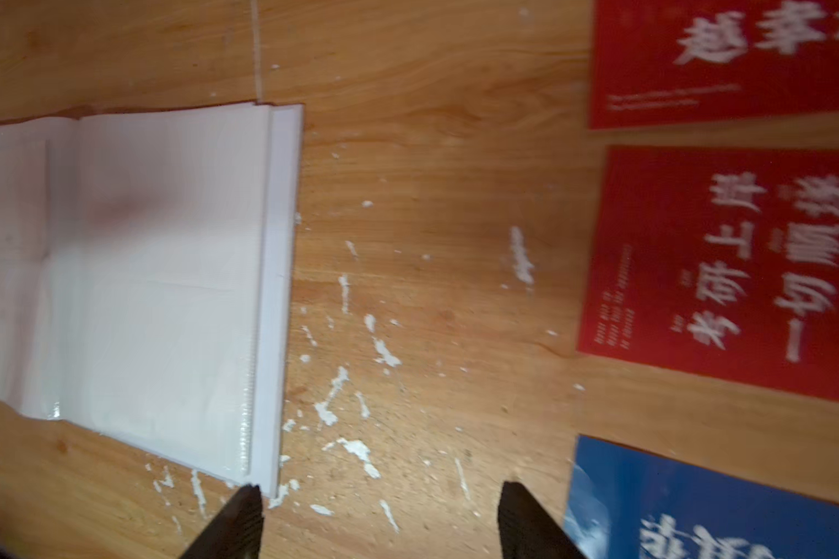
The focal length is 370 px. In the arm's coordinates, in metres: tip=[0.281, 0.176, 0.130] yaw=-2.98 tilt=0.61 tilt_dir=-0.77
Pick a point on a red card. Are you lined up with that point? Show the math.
Red card: at (754, 278)
Spot straight below the gripper: (465, 398)
Offset right in the image ~ 0.120 m
Offset up in the image ~ 0.059 m
Image right, in the arm's axes = (cos(yaw), sin(yaw)) = (cos(-2.98), sin(-2.98)) = (-0.987, -0.161)
Image up, in the arm's axes = (-sin(yaw), cos(yaw)) = (0.161, -0.987)
Move = offset right * image right + offset up * image up = 0.120 * (-0.987, -0.161) + 0.059 * (0.161, -0.987) = (-0.109, -0.078) m
Target = tip + move = (0.281, 0.176) + (-0.109, -0.078) = (0.172, 0.098) m
Distance to move = sqrt((-0.109)**2 + (-0.078)**2) = 0.134 m
Lined up (within 0.02 m)? 0.134 >= 0.02, so no
